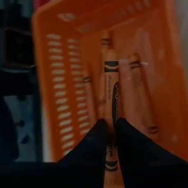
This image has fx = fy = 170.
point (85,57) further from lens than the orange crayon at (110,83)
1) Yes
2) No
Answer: 1) Yes
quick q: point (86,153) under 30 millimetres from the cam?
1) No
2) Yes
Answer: 1) No
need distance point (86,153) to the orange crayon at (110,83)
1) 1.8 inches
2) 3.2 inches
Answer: 1) 1.8 inches
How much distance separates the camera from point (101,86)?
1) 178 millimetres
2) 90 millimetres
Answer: 1) 178 millimetres
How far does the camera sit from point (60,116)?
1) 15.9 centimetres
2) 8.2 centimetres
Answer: 1) 15.9 centimetres
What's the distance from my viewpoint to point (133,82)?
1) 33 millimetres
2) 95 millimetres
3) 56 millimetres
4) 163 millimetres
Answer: 4) 163 millimetres
